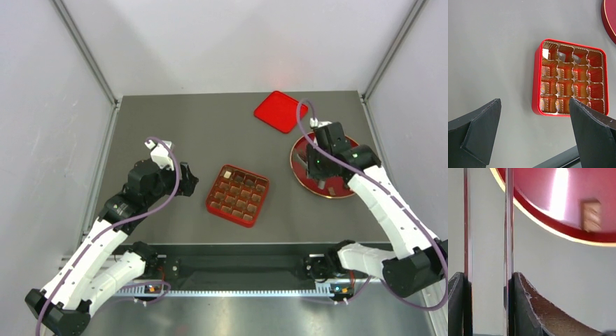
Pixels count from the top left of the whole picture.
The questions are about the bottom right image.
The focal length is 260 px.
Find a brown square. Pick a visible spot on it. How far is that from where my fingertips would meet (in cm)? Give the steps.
Where the fingertips would meet: pixel (489, 277), depth ≈ 14.9 cm
Brown square: pixel (591, 215), depth ≈ 29.8 cm
Forward = object depth − fingertip depth = 29.8 − 14.9 = 14.9 cm
Right of the fingertips ≈ 11.3 cm
Down from the fingertips ≈ -5.1 cm
Total distance = √(forward² + right² + down²) = √(14.9² + 11.3² + (-5.1)²) = 19.4 cm
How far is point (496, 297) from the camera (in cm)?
35.2
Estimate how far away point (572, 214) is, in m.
0.31
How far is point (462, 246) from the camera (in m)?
0.33
